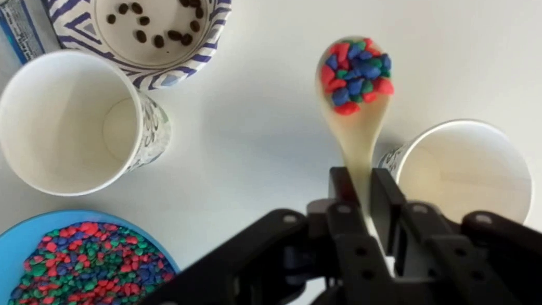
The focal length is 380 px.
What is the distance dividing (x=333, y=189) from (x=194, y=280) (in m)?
0.08

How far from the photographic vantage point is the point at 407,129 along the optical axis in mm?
347

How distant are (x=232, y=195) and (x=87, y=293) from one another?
0.459 feet

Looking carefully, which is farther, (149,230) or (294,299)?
(149,230)

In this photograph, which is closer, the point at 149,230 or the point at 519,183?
the point at 519,183

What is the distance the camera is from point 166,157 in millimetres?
352

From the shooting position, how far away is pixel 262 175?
35.0 centimetres

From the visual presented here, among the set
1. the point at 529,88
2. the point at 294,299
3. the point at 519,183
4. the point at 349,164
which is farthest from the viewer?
the point at 529,88

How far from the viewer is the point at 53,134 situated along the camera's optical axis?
0.916 feet

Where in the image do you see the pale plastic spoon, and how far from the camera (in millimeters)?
(361, 131), 166 millimeters

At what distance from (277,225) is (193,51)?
0.848 ft

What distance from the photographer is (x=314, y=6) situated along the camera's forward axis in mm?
348

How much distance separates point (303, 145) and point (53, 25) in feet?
0.79

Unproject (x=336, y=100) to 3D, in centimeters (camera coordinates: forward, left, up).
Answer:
(16.8, -2.9, 2.3)

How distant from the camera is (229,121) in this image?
0.35 m

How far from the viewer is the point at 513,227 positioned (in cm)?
11.4

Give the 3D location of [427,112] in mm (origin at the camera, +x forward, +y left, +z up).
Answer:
(347, -145, 37)

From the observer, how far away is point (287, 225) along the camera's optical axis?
11.7 centimetres
